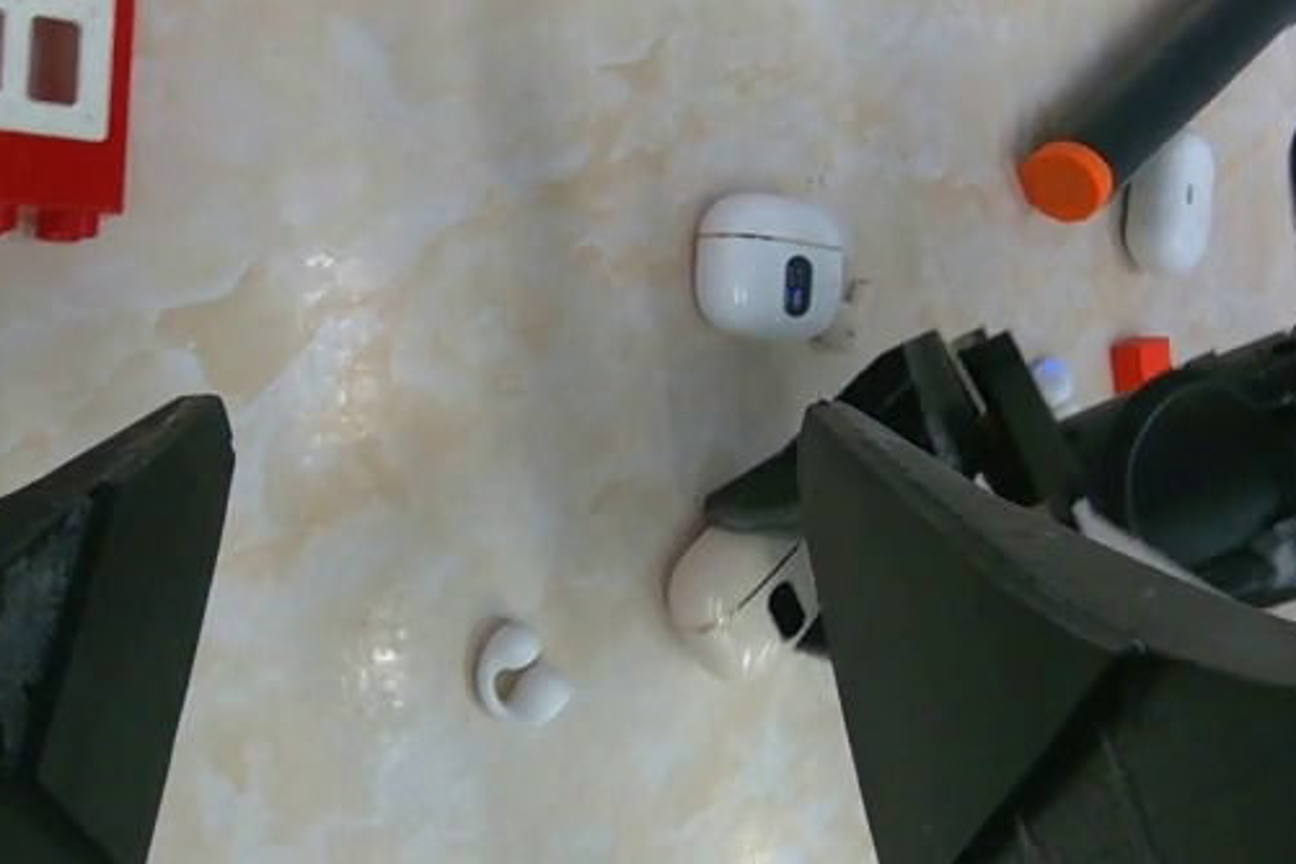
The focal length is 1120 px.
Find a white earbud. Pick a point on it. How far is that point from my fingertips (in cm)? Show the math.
Where the fingertips would meet: pixel (504, 433), depth ≈ 14.9 cm
White earbud: pixel (521, 686), depth ≈ 30.6 cm
Forward = object depth - fingertip depth = 30.6 - 14.9 = 15.7 cm
Right of the fingertips ≈ 0.5 cm
Down from the fingertips ≈ 9.0 cm
Distance = √(forward² + right² + down²) = √(15.7² + 0.5² + 9.0²) = 18.1 cm
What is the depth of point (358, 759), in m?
0.29
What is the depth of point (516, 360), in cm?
31.5
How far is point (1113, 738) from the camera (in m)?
0.07
